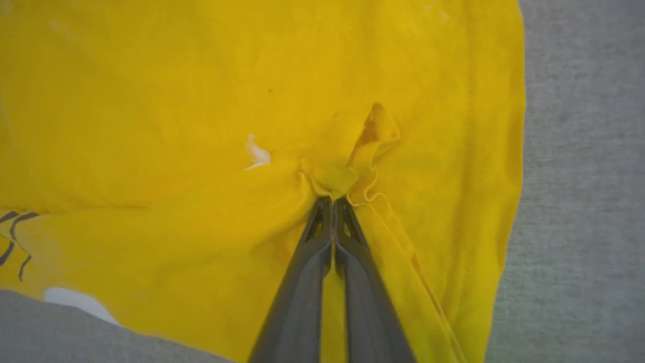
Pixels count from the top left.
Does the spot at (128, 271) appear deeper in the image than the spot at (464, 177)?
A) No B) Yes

B

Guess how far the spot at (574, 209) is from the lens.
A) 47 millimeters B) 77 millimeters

B

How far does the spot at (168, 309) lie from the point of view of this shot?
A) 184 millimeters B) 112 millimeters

B

